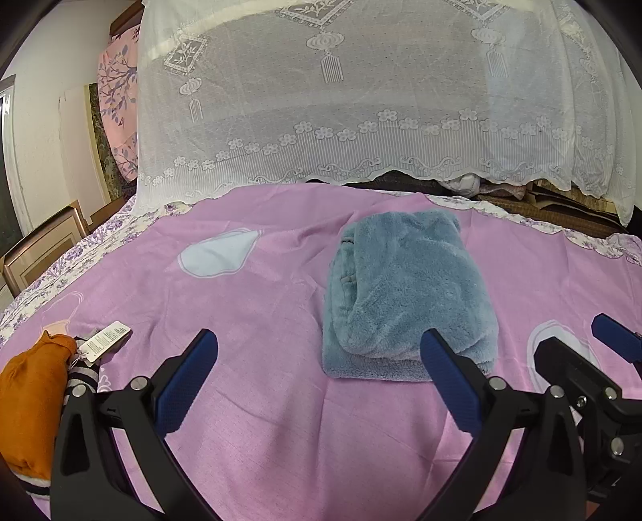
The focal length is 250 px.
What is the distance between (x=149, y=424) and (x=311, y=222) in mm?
443

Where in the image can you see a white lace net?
[361,100]

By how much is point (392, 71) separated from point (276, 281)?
0.586 metres

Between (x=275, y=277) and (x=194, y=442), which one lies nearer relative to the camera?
(x=194, y=442)

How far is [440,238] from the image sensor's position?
28.5 cm

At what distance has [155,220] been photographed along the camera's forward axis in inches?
23.71

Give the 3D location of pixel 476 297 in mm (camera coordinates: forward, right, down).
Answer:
(212, 161, 34)

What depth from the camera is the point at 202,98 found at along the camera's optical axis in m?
0.584

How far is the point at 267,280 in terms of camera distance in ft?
1.145

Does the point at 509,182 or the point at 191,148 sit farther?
the point at 191,148

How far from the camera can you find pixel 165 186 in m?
0.712

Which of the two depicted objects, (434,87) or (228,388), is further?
(434,87)

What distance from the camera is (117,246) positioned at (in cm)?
49.8

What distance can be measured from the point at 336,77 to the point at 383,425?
713mm

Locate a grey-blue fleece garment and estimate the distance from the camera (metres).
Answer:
[405,297], 0.215 metres

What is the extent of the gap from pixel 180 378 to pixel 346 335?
0.153 m

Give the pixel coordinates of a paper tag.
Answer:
(106, 340)

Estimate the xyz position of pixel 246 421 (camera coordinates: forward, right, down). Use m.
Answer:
(0.171, -0.061, 0.134)

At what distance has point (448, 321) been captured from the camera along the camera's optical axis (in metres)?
0.190

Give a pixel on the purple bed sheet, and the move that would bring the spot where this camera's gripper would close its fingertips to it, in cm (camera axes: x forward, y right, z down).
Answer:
[249,305], offset (17.7, -8.9, 1.9)

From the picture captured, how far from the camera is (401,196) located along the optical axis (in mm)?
510
